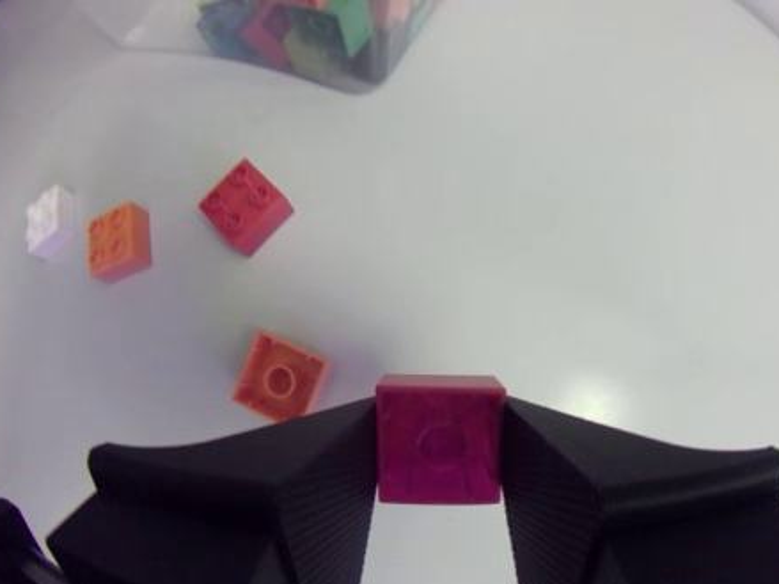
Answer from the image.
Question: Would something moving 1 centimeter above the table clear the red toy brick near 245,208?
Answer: No.

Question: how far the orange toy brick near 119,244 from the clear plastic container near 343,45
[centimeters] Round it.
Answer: 14

